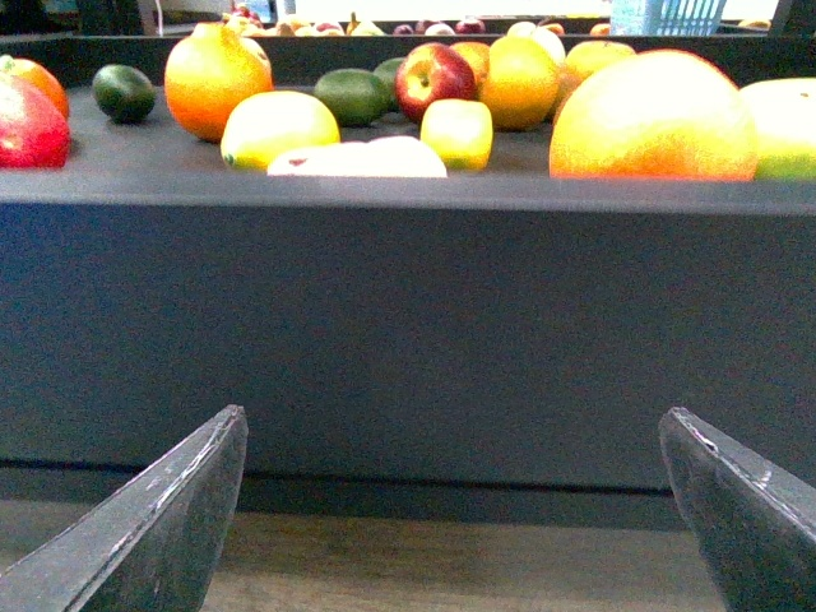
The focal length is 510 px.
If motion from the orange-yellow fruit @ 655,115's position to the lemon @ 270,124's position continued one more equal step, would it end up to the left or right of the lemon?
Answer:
left
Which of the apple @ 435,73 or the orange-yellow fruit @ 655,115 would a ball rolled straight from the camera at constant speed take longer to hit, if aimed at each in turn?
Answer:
the apple
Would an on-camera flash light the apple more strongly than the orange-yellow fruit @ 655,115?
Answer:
no
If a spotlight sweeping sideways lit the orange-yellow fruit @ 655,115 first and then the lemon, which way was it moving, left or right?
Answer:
left
